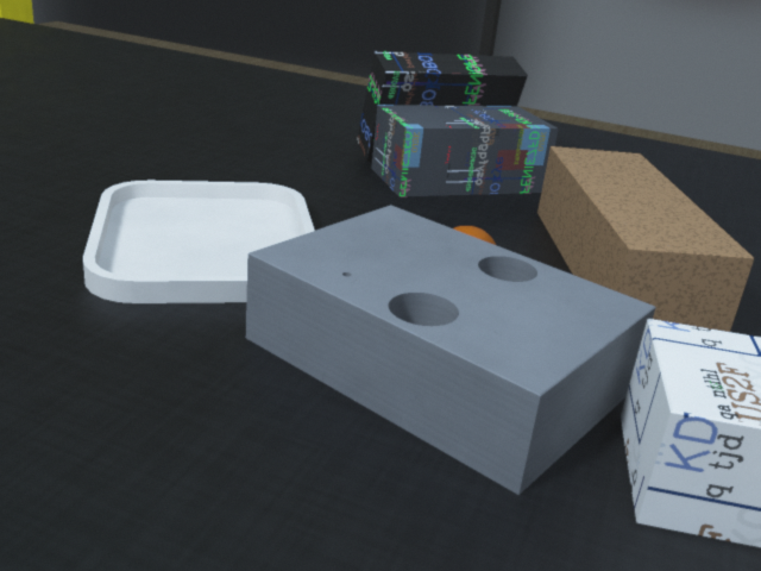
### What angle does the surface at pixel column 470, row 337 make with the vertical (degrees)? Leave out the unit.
90

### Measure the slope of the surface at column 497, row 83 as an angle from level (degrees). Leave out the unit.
73

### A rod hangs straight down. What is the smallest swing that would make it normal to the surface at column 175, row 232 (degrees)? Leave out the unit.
0

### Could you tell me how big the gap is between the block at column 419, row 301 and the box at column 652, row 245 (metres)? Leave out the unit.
0.044

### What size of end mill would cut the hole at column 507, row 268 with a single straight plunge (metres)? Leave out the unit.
0.031

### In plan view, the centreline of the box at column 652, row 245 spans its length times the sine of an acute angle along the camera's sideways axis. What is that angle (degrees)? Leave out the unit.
4

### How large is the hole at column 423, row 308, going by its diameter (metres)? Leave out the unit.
0.032

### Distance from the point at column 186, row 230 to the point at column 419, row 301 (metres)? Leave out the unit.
0.216

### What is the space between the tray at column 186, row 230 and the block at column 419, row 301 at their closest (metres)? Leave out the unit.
0.013

